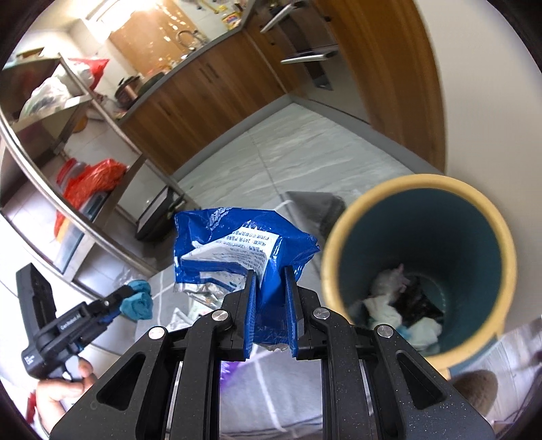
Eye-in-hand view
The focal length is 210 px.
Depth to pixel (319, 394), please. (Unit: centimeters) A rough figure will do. Estimated at 18 centimeters.
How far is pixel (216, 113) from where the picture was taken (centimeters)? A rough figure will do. About 141 centimeters from the camera.
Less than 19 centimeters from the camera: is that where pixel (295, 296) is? Yes
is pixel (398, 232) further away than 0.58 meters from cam No
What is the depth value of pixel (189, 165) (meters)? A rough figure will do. Pixel (189, 165) sits about 1.63 meters away.
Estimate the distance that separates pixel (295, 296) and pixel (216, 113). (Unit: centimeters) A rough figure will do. Just about 165 centimeters.
